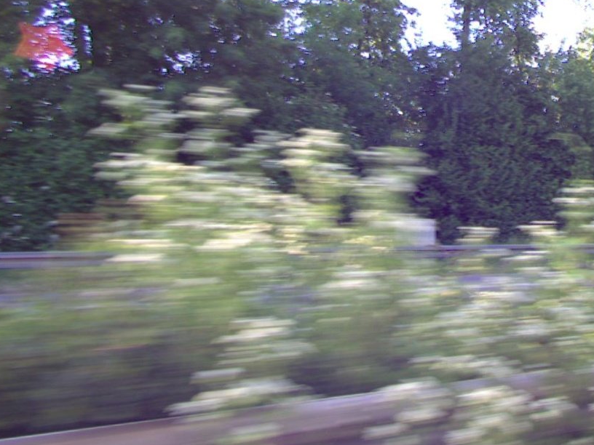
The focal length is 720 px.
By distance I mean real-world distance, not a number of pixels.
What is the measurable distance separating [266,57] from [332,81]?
3.51 metres

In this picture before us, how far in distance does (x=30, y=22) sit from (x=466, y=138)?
1287 cm

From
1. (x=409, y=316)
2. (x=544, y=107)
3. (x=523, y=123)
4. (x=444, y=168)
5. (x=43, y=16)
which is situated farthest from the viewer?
(x=544, y=107)

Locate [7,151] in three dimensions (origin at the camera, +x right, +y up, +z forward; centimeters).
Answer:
(-657, 160, 1796)

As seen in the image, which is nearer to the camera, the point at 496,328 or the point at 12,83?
the point at 496,328

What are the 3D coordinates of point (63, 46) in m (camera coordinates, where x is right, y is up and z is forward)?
(-5.55, 4.14, 18.54)

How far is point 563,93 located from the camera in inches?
938

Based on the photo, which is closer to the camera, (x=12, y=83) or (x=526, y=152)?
(x=12, y=83)

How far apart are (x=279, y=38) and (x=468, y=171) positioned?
7702 mm

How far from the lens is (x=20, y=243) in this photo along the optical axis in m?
17.7

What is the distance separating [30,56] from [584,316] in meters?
18.1

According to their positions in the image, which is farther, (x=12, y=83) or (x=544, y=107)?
(x=544, y=107)

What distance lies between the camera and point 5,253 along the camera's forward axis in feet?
51.0

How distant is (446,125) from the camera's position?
2219cm

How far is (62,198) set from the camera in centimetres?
1795

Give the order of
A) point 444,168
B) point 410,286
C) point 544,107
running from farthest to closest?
point 544,107 → point 444,168 → point 410,286

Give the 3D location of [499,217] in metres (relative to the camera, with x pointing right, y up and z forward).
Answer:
(6.53, 0.15, 22.41)

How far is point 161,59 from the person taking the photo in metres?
21.9

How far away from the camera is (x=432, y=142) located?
890 inches

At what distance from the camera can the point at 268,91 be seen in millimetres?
21098

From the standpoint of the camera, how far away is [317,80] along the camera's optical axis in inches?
881

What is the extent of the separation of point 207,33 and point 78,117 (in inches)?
151

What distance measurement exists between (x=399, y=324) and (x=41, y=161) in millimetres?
16331
